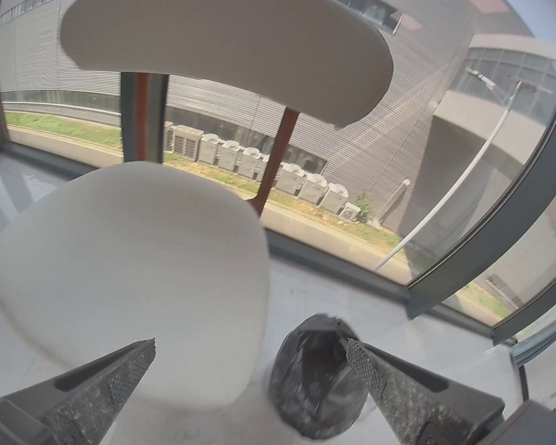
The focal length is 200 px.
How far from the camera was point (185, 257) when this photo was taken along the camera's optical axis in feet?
0.789

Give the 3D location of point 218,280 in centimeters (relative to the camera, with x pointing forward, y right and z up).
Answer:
(24.0, -7.4, -7.3)

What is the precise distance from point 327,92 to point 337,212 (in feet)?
2.176

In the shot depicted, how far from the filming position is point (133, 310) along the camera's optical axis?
16.7cm

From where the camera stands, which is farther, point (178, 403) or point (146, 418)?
point (146, 418)

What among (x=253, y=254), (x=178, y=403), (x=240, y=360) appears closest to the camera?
(x=178, y=403)

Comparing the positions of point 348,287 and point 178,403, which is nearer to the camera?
point 178,403

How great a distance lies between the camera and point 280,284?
80.0 cm

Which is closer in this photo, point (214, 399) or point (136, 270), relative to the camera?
point (214, 399)

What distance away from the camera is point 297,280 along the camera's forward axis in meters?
0.852

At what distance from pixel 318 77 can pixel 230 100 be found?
0.522 meters

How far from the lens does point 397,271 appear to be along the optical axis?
3.282 feet

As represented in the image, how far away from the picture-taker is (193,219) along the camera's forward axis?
29.0 cm

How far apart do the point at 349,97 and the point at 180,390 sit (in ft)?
1.177

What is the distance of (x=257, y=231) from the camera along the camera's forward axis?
340 mm

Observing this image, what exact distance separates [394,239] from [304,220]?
0.433 meters

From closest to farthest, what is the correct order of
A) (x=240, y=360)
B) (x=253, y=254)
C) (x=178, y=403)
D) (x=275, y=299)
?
(x=178, y=403), (x=240, y=360), (x=253, y=254), (x=275, y=299)

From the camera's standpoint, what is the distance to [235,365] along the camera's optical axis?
180mm

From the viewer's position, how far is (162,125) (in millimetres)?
655

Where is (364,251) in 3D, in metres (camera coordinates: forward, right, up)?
(0.955, 0.420, -0.133)

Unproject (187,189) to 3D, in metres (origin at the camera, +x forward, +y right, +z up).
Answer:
(0.330, -0.155, 0.059)

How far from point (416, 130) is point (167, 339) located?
852 mm

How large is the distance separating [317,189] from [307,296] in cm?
43.2
